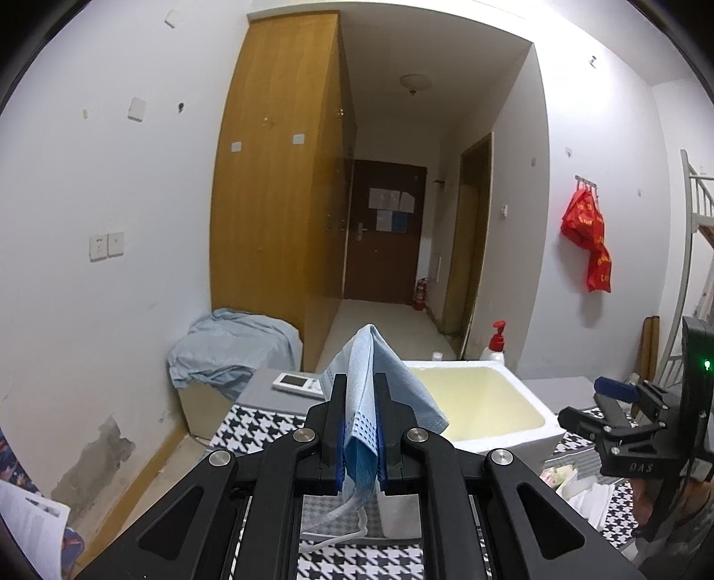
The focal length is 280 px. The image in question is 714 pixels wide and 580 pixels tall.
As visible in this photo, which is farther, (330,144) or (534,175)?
(330,144)

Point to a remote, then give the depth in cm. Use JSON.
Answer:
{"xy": [299, 383], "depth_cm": 53.9}

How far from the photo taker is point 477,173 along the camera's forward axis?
2.366 meters

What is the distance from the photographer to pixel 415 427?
0.088m

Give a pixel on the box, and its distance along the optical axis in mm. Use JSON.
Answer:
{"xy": [504, 440], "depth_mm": 205}

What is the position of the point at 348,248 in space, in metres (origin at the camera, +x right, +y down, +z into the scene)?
(-0.150, -0.897, 3.883)

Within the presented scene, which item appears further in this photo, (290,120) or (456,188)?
(456,188)

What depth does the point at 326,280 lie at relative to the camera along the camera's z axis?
89.43 inches

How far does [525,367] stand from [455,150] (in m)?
2.563

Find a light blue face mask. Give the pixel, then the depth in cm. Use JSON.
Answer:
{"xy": [402, 393], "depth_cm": 15.5}

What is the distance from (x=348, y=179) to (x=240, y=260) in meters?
2.252

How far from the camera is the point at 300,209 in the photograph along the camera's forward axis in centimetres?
132.3

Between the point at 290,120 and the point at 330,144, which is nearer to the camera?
the point at 290,120

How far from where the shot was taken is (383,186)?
3.611 metres

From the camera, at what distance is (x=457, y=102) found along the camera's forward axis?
2105 mm

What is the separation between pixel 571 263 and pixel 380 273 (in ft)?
9.544

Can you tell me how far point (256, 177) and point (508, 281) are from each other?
5.488ft

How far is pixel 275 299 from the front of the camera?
4.834 ft

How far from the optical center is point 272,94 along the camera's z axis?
112.1 centimetres

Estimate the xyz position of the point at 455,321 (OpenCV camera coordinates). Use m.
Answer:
(1.079, 0.114, 2.943)
